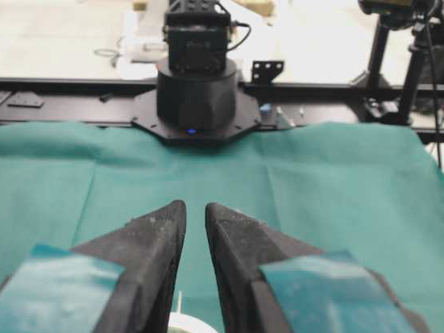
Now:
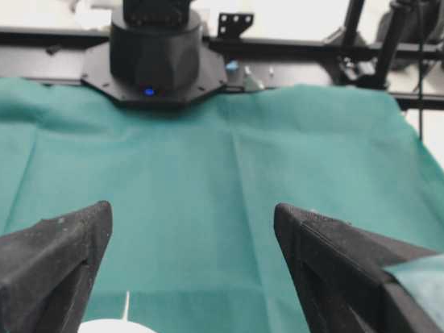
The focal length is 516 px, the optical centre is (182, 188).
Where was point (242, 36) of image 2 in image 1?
[274, 81]
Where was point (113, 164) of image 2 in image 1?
[161, 193]
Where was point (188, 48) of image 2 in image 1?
[225, 92]
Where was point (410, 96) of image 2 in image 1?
[430, 130]
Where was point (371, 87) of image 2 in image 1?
[395, 123]
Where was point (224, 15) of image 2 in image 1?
[257, 63]
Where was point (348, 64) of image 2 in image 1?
[373, 104]
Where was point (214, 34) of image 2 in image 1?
[248, 80]
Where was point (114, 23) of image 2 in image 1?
[160, 72]
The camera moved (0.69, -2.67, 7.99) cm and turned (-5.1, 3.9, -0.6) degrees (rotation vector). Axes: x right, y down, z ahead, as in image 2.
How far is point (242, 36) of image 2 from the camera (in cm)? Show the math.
In image 1: (274, 81)
Lens distortion: small
With the camera's turn undone = (274, 81) rotated by (5.1, -3.9, 0.6) degrees = (241, 34)
Disparity in y = 34 - 36 = -2 px, too small to triangulate
Depth ≈ 93.6 cm
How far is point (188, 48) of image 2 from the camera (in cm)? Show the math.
In image 1: (225, 92)
Lens distortion: small
With the camera's turn undone = (225, 92) rotated by (5.1, -3.9, 0.6) degrees = (192, 44)
Disparity in x = 192 - 188 = 4 px, too small to triangulate
Depth ≈ 70.6 cm
